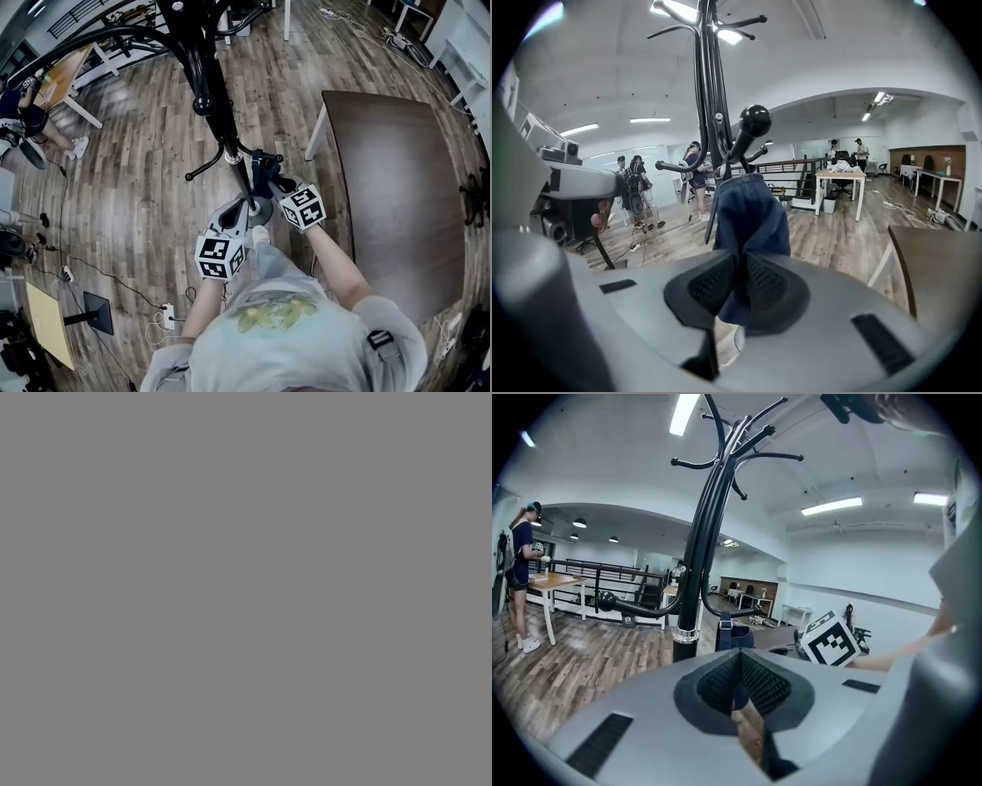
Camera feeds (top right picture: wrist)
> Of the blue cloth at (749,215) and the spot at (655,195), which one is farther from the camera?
The spot at (655,195) is farther.
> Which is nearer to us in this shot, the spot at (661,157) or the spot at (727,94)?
I'd say the spot at (727,94).
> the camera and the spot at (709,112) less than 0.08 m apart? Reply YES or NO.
NO.
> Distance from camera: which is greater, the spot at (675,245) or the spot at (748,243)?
Farther: the spot at (675,245)
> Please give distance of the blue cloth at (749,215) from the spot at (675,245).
It's about 2.04 m.
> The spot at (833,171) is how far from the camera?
Depth: 1.69 m.
